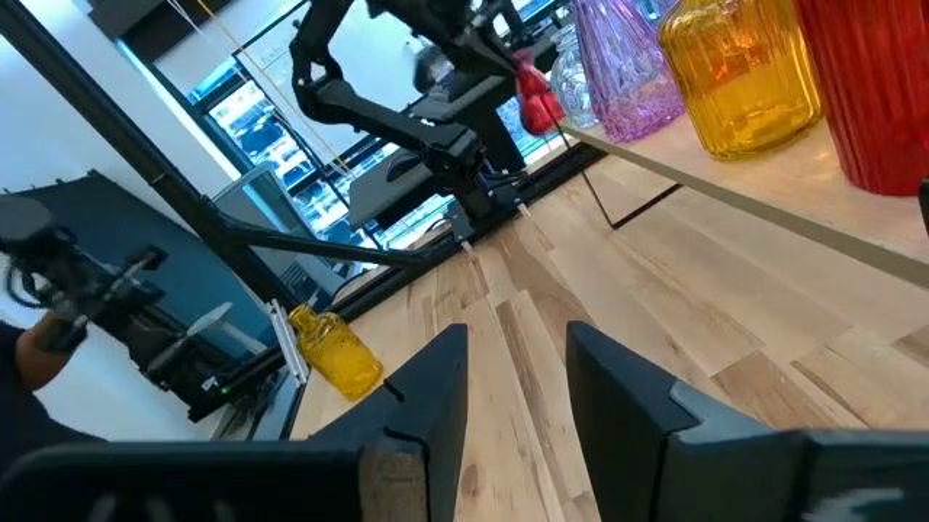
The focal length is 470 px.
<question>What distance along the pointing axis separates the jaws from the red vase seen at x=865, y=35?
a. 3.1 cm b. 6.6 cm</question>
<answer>b</answer>
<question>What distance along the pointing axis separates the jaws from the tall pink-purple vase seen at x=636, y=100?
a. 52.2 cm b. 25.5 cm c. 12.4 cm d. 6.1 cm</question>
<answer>b</answer>
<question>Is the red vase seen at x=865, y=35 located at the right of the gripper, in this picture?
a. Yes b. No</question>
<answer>a</answer>
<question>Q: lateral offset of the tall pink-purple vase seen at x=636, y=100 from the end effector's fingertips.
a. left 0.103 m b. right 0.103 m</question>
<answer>b</answer>
